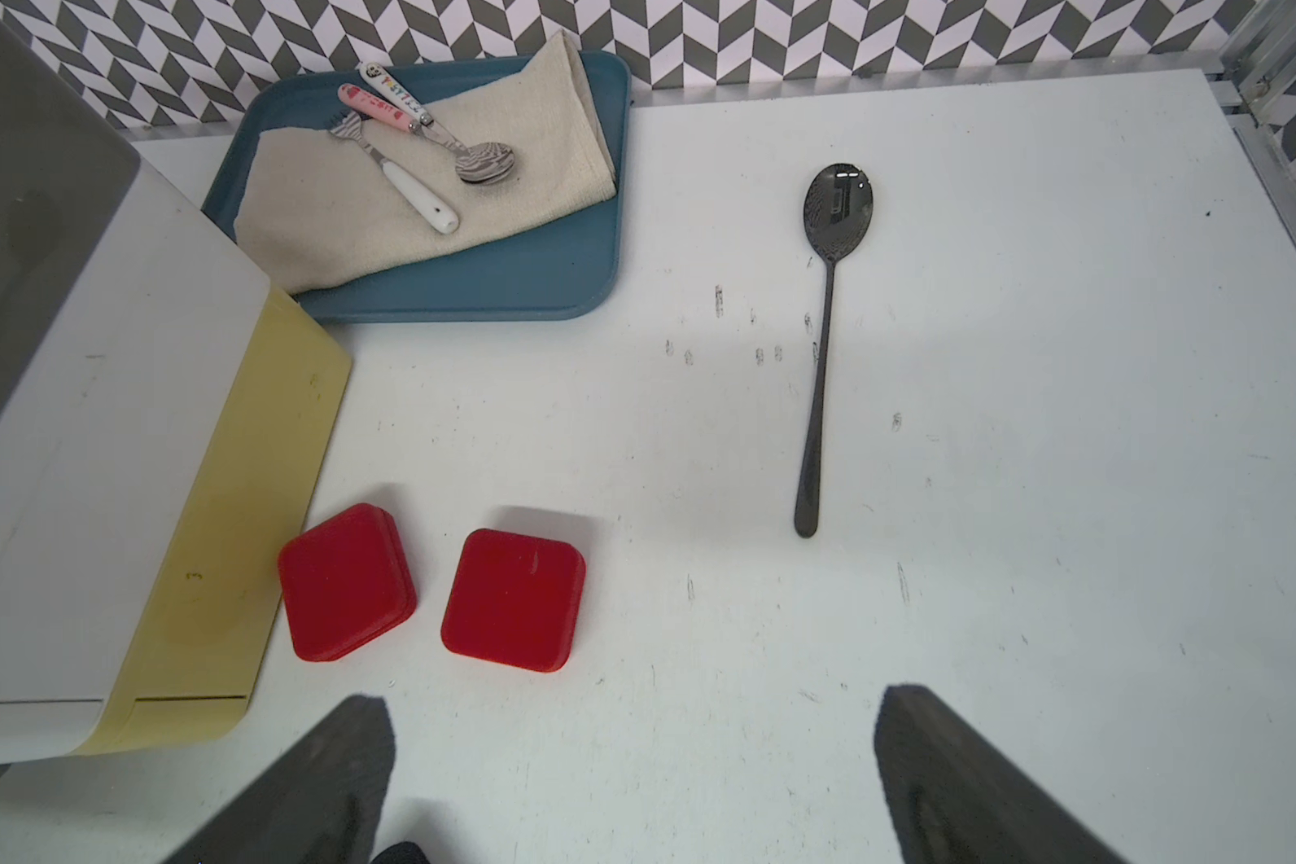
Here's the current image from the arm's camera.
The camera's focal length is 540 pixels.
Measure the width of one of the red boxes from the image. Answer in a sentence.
The real-world width of one of the red boxes is close to 63mm.
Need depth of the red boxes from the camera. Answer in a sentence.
The distance from the camera to the red boxes is 261mm.
